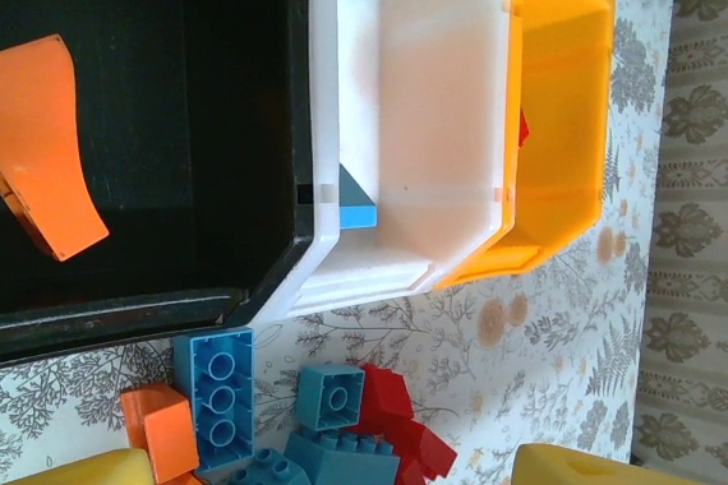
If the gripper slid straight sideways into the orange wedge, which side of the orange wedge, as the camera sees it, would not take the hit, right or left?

Left.

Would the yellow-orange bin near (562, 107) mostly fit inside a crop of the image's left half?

No.

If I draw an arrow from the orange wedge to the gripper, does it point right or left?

Right.

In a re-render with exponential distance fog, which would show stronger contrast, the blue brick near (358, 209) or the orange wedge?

The orange wedge.

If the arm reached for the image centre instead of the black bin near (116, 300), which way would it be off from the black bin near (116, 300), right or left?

Right.

